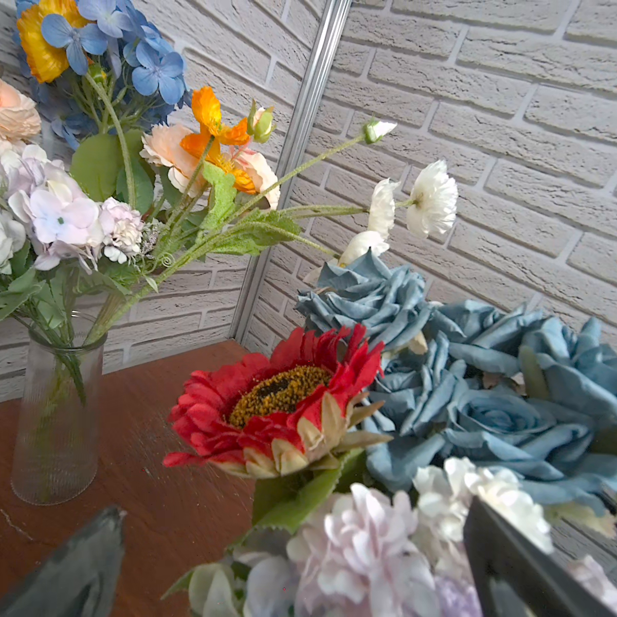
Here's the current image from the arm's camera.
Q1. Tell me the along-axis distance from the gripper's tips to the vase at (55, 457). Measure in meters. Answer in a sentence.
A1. Along the tool axis, the vase at (55, 457) sits beyond the tool tip by 0.222 meters.

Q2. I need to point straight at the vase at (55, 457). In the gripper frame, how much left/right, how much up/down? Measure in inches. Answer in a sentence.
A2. The gripper should go 10.3 inches to the left and 8.2 inches down.

